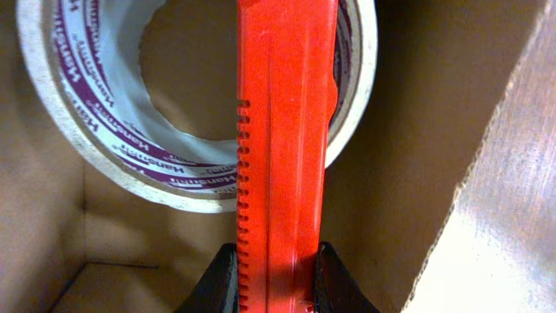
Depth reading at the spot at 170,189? 0.087 metres
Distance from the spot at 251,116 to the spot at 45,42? 0.055 metres
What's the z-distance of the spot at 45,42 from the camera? 0.070 metres
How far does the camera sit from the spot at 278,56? 0.066 metres
